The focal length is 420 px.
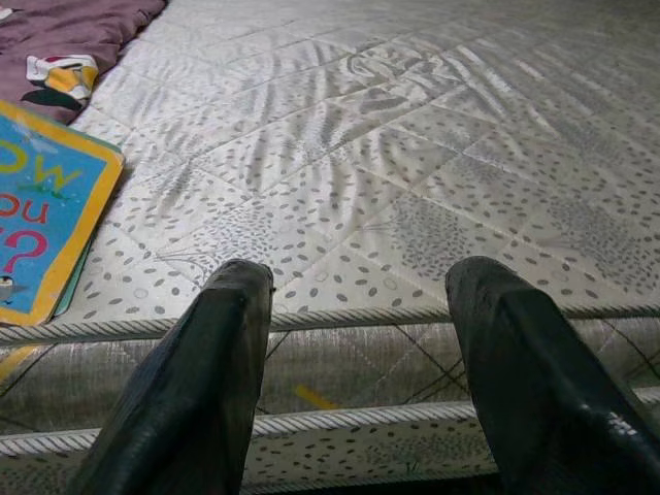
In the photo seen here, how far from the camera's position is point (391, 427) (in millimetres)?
293

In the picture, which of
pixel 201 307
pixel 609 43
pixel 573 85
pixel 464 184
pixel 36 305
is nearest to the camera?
pixel 201 307

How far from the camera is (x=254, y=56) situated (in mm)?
641

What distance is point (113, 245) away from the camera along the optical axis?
31.8 centimetres

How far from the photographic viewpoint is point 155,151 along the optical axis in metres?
0.423

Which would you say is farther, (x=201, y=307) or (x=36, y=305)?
(x=36, y=305)

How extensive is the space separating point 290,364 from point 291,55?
1.759 ft

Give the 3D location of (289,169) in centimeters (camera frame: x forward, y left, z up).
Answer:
(40.4, 4.1, 7.1)

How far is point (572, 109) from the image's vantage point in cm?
54.0

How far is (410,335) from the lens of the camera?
10.71 inches

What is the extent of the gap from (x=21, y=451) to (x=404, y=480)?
29.1 cm

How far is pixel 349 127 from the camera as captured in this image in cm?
47.5

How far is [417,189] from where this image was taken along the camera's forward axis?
385mm

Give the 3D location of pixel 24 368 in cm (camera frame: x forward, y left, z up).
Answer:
(25.0, 18.4, -7.5)

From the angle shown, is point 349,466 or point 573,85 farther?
point 573,85

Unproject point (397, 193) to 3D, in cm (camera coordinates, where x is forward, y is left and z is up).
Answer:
(38.0, -6.0, 4.6)

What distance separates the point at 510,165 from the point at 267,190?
0.812ft

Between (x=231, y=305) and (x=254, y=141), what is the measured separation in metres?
0.395

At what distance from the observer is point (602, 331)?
0.283 m

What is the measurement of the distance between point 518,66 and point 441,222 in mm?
452

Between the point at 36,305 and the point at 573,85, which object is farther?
the point at 573,85

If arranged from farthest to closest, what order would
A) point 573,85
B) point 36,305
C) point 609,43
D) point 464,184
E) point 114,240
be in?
point 609,43
point 573,85
point 464,184
point 114,240
point 36,305

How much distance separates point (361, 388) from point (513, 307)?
220 millimetres
